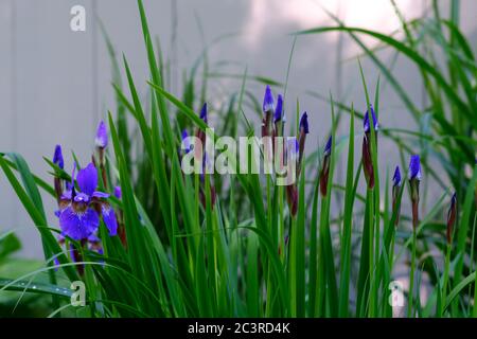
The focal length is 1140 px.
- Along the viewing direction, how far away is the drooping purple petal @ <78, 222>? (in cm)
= 103.3
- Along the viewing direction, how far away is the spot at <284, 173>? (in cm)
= 101.9
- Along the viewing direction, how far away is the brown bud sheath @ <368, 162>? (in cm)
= 100.8
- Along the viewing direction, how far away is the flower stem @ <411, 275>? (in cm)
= 104.8
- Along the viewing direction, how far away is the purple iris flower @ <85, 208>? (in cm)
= 103.9
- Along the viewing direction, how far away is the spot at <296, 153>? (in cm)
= 100.9
